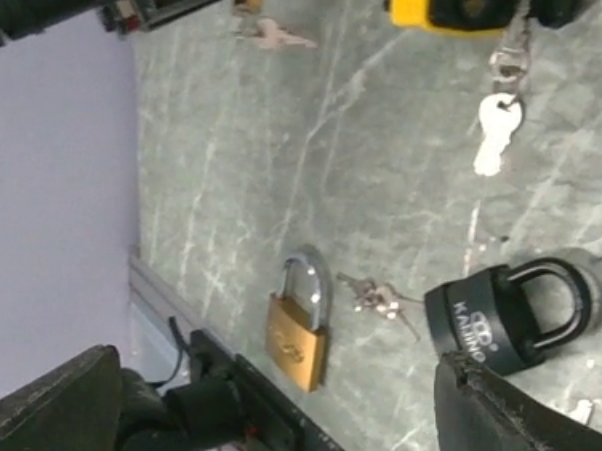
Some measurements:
Operator: What's the straight distance from point (468,290) over to point (16,426)?
(1) 18.8 in
(2) 32.1 in
(3) 11.0 in
(4) 55.0 in
Robot: 3
Operator: Tell me how much more distant point (242,187) is than point (530,119).
(1) 10.1 in
(2) 1.5 in
(3) 2.8 in
(4) 5.3 in
Robot: 1
Operator: For my depth test, please say which of point (266,400) and point (497,272) is the farther object.
(1) point (497,272)
(2) point (266,400)
Robot: 2
Operator: Looking at this photo, is point (468,290) farther from the camera than point (349,349)?
(1) Yes
(2) No
Robot: 2
